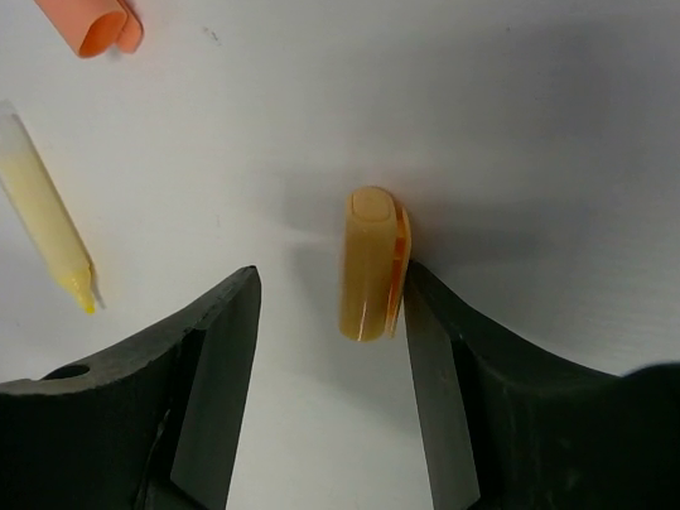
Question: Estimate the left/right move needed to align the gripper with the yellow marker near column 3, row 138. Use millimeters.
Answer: left by 149

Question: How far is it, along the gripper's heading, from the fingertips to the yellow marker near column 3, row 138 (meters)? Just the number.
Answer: 0.086

